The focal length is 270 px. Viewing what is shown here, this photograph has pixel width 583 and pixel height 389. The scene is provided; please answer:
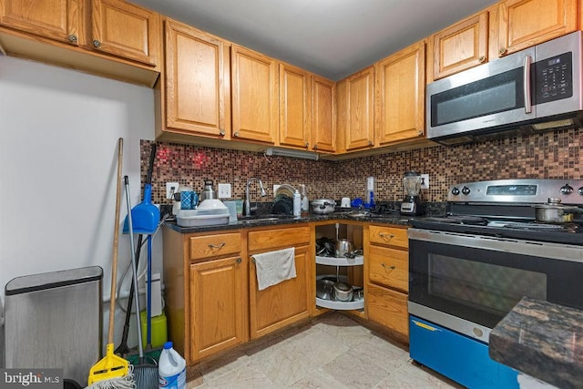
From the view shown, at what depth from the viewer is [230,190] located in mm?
2234

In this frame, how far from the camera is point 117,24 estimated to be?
1492 mm

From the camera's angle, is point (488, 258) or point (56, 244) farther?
point (56, 244)

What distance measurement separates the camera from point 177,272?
160 cm

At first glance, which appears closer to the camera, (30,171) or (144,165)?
(30,171)

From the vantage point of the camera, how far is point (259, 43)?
7.00 feet

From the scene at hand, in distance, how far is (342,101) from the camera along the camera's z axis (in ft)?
8.21

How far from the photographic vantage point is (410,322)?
64.5 inches

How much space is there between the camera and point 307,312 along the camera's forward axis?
2020 mm

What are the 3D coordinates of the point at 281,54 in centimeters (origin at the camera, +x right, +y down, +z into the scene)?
(-8, -121, 230)

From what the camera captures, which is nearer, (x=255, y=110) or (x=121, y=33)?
(x=121, y=33)

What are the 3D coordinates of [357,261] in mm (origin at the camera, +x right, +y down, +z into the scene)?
(496, 500, 2006)

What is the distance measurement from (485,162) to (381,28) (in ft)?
3.97

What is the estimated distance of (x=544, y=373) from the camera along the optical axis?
11.5 inches

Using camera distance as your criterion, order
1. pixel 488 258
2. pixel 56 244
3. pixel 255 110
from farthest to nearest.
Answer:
pixel 255 110 → pixel 56 244 → pixel 488 258

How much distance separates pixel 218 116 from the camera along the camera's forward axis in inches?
73.4

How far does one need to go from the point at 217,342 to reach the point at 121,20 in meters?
1.93

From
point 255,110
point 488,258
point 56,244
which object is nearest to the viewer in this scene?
point 488,258

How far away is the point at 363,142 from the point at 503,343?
83.5 inches

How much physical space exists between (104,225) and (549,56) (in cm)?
272

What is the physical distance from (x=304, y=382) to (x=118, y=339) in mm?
1241

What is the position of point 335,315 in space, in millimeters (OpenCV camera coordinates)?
(370, 1013, 2232)

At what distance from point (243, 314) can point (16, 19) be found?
1.92 meters
